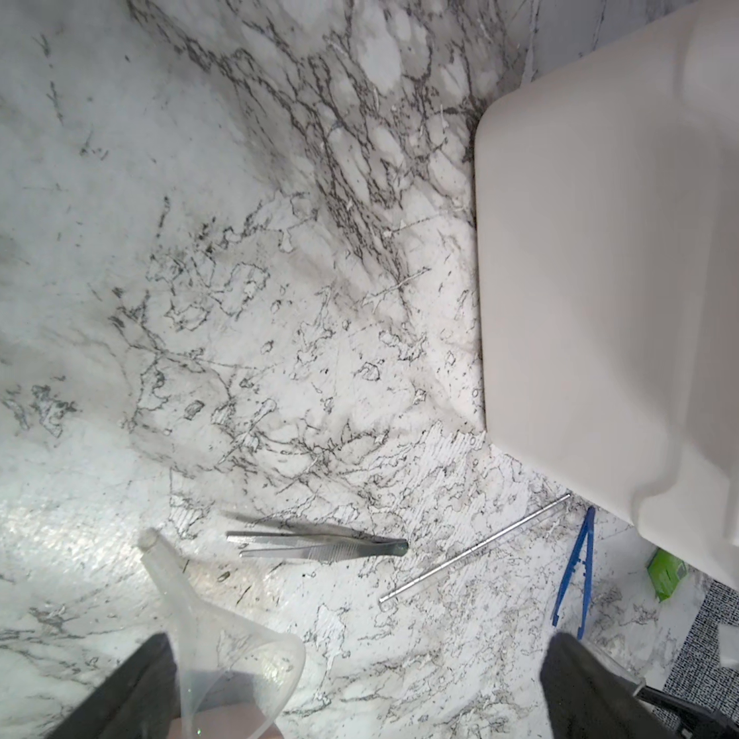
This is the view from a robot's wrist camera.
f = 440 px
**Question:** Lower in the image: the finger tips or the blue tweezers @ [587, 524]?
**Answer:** the finger tips

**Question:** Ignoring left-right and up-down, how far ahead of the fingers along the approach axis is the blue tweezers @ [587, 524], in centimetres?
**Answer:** 24.8

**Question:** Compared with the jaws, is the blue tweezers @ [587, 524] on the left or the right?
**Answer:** right

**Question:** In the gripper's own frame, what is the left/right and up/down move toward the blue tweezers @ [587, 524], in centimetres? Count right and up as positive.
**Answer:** 21.0, -17.8

